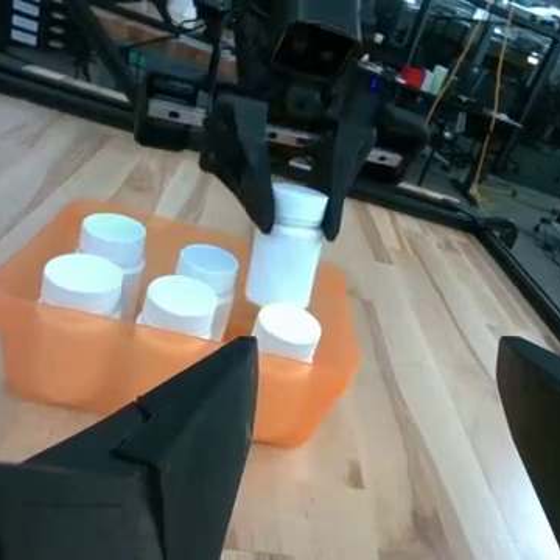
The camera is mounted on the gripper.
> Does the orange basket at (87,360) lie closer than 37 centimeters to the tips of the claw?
Yes.
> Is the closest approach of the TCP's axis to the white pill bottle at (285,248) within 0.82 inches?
No.
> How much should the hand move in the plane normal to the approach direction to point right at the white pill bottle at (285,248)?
Left by 4.0 centimeters, down by 2.5 centimeters.
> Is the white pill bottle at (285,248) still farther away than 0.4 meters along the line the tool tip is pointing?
No.
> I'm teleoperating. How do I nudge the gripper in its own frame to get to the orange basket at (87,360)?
Left by 13.2 centimeters, down by 6.7 centimeters, forward by 11.8 centimeters.
